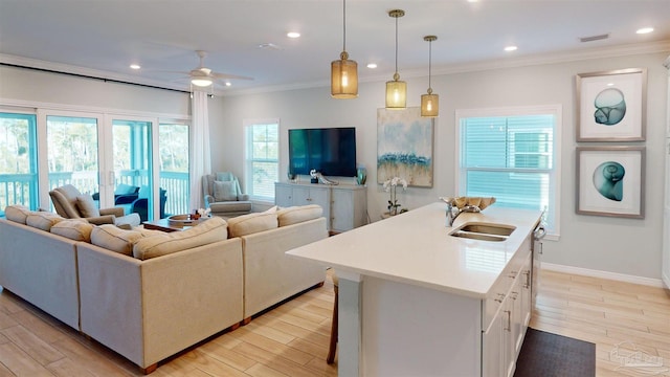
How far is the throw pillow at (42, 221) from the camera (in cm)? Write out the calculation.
Opposite edges: (29, 212), (60, 221)
Physical size: about 27.9 cm
Apparent size = sqrt((60 - 29)^2 + (221 - 212)^2) = 32 px
Focal length: about 390 px
Depth = focal length * physical size / apparent size = 390 * 27.9 / 32 = 340.0 cm
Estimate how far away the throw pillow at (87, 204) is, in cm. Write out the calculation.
Opposite edges: (81, 194), (94, 217)
Physical size: about 33.8 cm
Apparent size = sqrt((94 - 81)^2 + (217 - 194)^2) = 26 px
Depth = focal length * physical size / apparent size = 390 * 33.8 / 26 = 507.0 cm
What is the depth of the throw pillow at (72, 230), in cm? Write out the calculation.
Opposite edges: (51, 227), (90, 238)
Physical size: about 32.1 cm
Apparent size = sqrt((90 - 51)^2 + (238 - 227)^2) = 41 px
Depth = focal length * physical size / apparent size = 390 * 32.1 / 41 = 305.3 cm
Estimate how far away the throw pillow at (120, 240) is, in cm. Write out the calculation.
Opposite edges: (91, 231), (134, 243)
Physical size: about 31.4 cm
Apparent size = sqrt((134 - 91)^2 + (243 - 231)^2) = 45 px
Depth = focal length * physical size / apparent size = 390 * 31.4 / 45 = 272.1 cm
